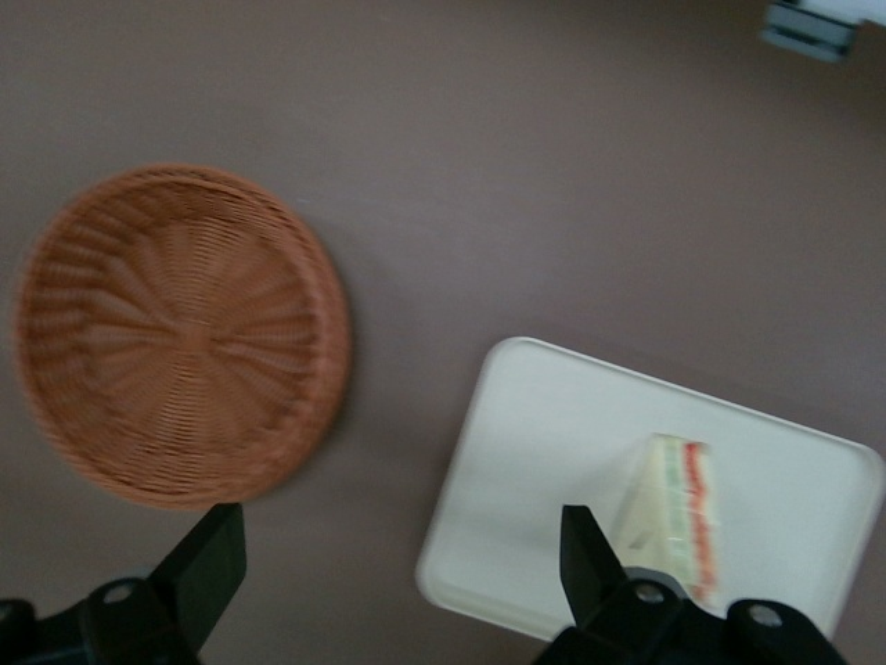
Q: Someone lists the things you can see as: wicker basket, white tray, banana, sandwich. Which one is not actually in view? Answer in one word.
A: Banana
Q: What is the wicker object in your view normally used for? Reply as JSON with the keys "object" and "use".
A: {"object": "wicker basket", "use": "holding or serving items such as bread or fruit"}
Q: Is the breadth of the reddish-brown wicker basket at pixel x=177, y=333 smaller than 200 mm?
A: no
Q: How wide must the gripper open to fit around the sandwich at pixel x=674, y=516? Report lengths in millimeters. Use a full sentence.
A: A gripper closing on the sandwich at pixel x=674, y=516 needs an opening of about 84 mm.
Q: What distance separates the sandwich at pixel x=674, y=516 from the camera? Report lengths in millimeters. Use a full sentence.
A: The depth of the sandwich at pixel x=674, y=516 is 458 mm.
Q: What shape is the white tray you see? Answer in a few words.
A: Rectangular with rounded corners
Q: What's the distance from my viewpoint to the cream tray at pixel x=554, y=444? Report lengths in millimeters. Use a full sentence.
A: The distance between the lens and the cream tray at pixel x=554, y=444 is 501 mm.
